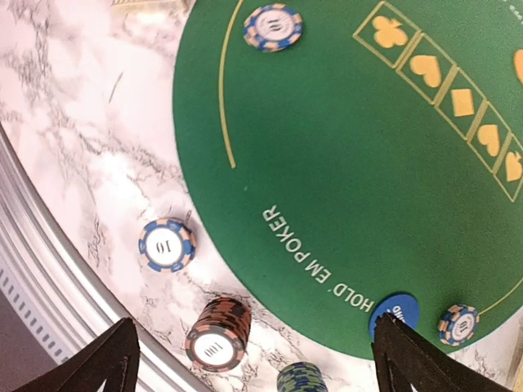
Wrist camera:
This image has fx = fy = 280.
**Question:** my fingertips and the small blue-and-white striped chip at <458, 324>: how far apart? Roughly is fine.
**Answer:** Estimated at 0.21 metres.

